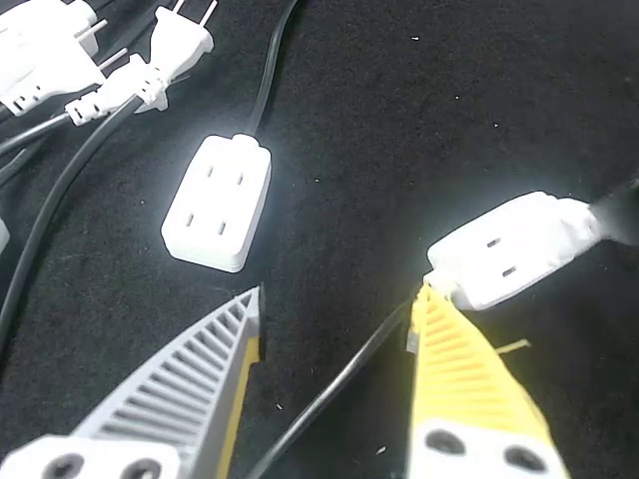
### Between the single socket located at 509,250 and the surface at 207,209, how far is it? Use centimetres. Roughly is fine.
~11 cm

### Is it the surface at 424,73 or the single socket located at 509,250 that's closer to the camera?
the single socket located at 509,250

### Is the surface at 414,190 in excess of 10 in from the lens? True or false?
false

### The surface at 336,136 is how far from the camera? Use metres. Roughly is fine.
~0.21 m

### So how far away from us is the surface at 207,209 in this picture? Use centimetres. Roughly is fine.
~16 cm

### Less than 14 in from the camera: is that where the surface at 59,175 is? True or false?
true

